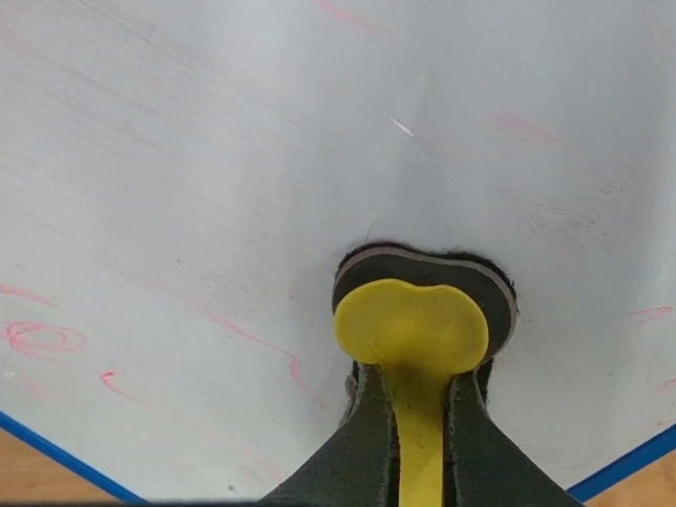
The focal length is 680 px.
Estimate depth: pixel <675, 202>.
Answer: The depth is 12.3 centimeters.
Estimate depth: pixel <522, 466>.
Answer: The depth is 9.1 centimeters.
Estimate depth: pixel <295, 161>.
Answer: The depth is 14.1 centimeters.
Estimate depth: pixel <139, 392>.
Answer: The depth is 18.4 centimeters.
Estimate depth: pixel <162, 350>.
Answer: The depth is 17.6 centimeters.
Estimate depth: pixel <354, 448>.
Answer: The depth is 9.9 centimeters.
